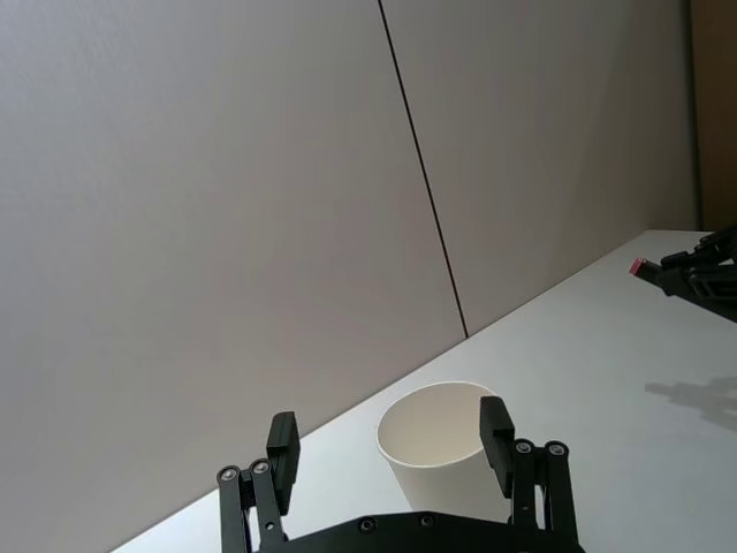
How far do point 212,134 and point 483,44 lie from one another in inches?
14.06

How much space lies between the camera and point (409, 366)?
0.583 metres

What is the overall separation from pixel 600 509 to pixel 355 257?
13.08 inches

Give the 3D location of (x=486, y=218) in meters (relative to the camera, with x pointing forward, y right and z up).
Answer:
(0.612, 0.156, 0.069)

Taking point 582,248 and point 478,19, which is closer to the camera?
point 478,19

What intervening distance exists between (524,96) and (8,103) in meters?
0.567

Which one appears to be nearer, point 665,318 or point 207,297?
point 207,297

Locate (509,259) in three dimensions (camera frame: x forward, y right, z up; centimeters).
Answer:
(64.1, 19.6, 1.4)

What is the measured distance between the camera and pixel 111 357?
418 mm

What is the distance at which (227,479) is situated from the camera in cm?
15.8

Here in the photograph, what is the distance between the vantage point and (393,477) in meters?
0.420

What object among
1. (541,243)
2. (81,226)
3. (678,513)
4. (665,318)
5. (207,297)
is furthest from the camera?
(541,243)

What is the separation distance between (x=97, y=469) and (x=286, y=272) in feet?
0.845

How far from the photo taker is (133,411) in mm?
432

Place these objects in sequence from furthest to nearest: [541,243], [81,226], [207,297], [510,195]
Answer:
1. [541,243]
2. [510,195]
3. [207,297]
4. [81,226]

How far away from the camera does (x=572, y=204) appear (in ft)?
2.245

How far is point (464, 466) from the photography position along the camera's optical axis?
259 mm

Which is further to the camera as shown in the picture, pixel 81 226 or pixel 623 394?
pixel 623 394

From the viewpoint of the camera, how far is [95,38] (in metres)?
0.382

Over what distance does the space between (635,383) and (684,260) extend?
169mm

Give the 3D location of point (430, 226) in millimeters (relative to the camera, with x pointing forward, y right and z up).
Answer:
(572, 74, 55)

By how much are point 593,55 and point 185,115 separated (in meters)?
0.576

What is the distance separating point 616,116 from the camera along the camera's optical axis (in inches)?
27.47
